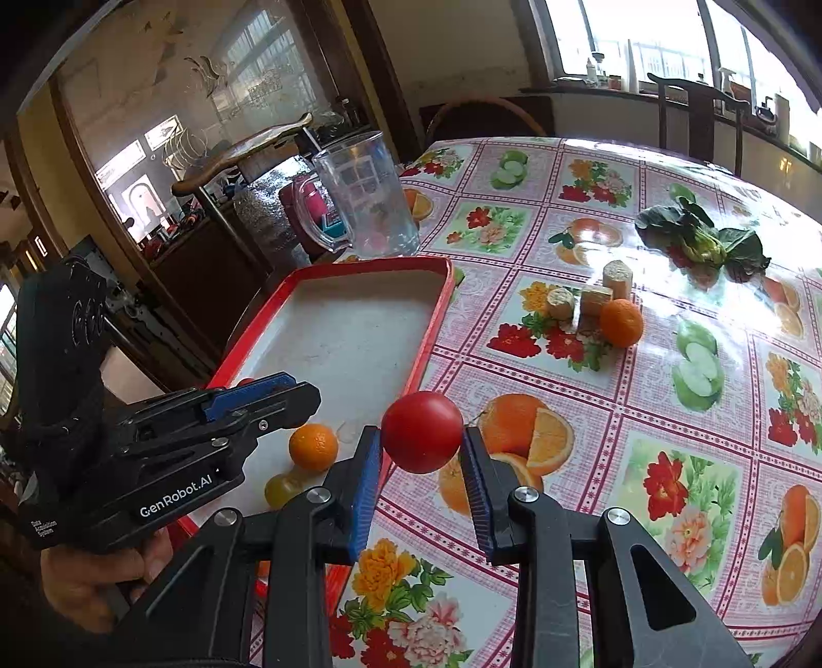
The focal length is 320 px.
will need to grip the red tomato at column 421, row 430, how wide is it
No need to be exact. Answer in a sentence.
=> For the red tomato at column 421, row 430, the width is 3 cm.
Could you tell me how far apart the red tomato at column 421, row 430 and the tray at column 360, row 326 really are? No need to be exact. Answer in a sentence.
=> A straight line from the red tomato at column 421, row 430 to the tray at column 360, row 326 would be 20 cm long.
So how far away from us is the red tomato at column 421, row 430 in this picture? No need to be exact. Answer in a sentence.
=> The z-distance from the camera to the red tomato at column 421, row 430 is 11 cm.
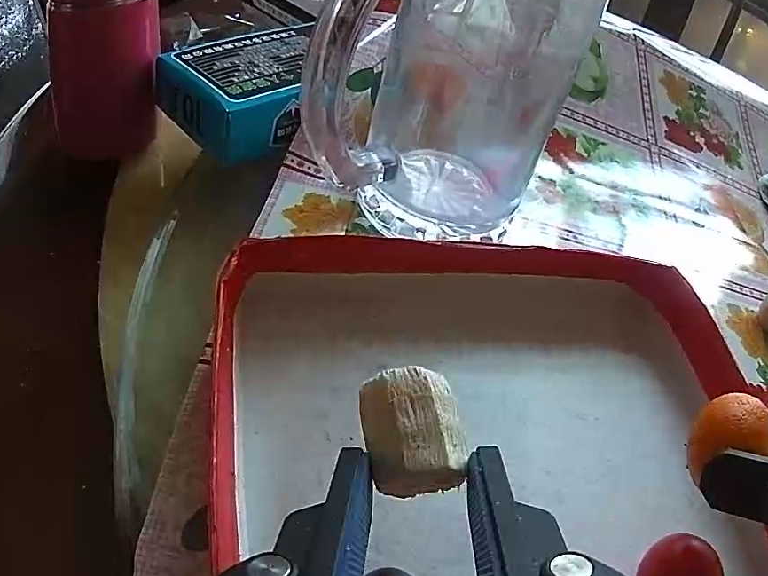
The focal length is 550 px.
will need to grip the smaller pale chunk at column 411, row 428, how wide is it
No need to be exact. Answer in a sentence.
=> For the smaller pale chunk at column 411, row 428, the width is 2 cm.
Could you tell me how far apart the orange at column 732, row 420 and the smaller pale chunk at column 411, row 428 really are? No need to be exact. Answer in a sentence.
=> A straight line from the orange at column 732, row 420 to the smaller pale chunk at column 411, row 428 would be 10 cm long.
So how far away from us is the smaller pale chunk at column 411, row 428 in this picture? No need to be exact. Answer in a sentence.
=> The z-distance from the camera to the smaller pale chunk at column 411, row 428 is 12 cm.
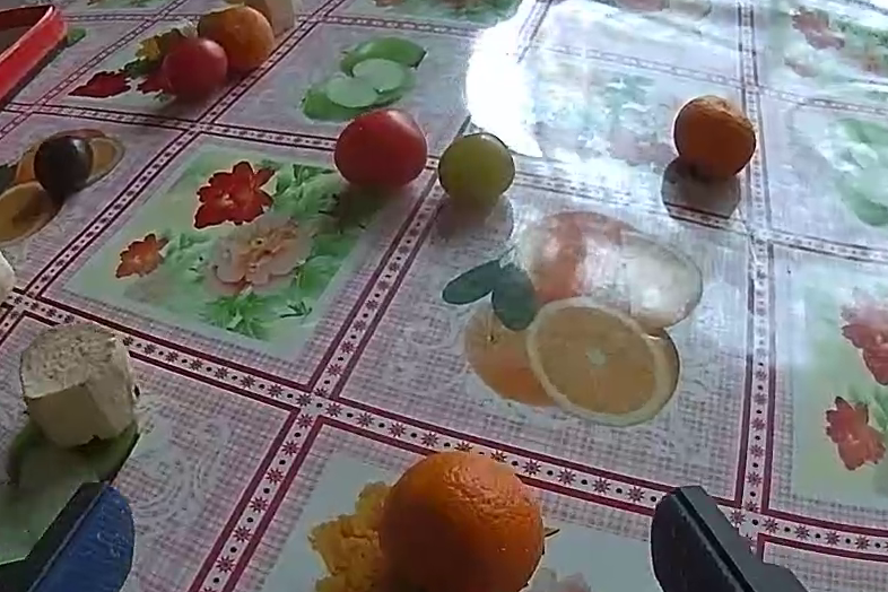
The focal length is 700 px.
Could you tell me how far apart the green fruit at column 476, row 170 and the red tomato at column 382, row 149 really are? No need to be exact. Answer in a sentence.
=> A straight line from the green fruit at column 476, row 170 to the red tomato at column 382, row 149 would be 3 cm long.
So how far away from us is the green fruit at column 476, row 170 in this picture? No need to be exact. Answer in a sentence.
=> The z-distance from the camera to the green fruit at column 476, row 170 is 24 cm.
